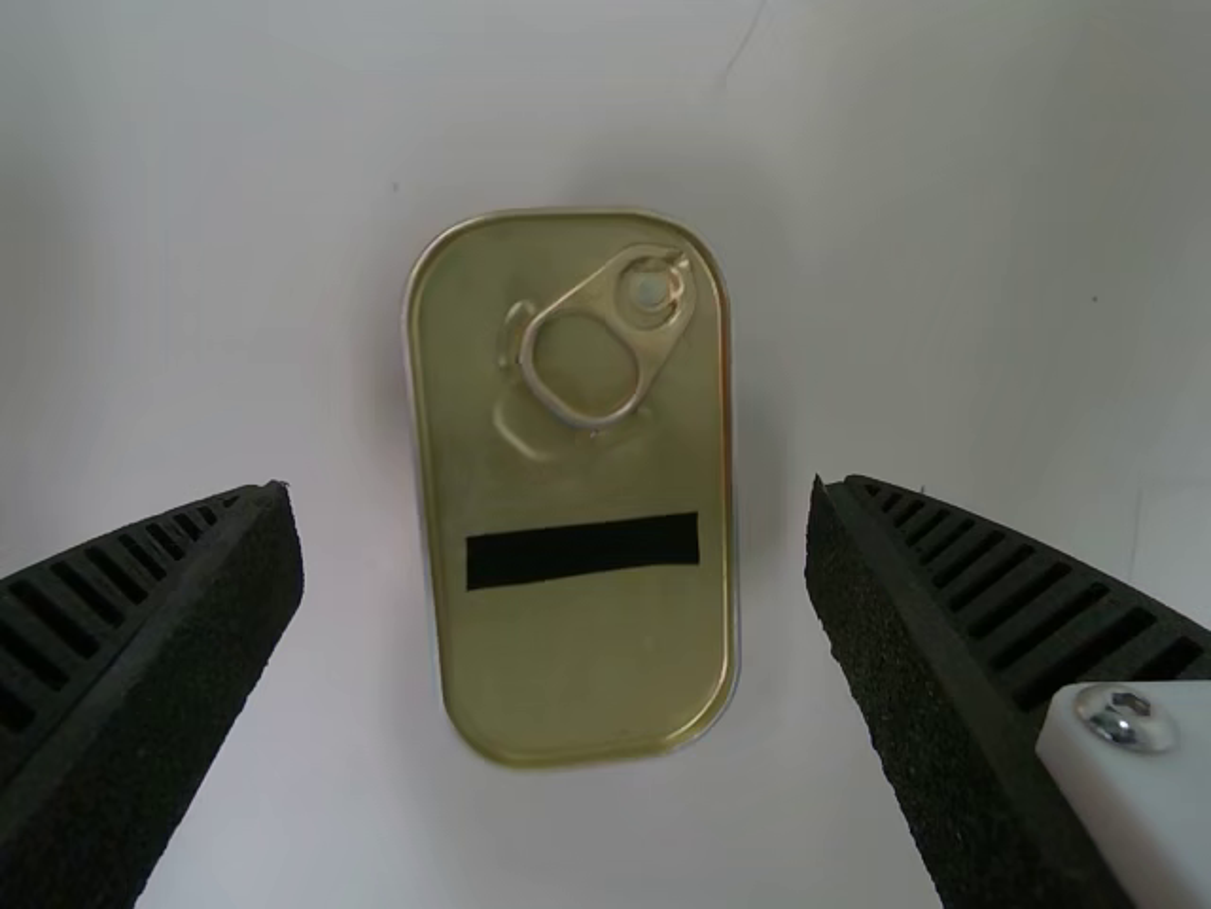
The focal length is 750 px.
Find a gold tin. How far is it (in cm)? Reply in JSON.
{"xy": [578, 682], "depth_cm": 13.6}
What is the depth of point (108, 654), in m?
0.07
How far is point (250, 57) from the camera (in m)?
0.15
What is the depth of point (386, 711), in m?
0.18
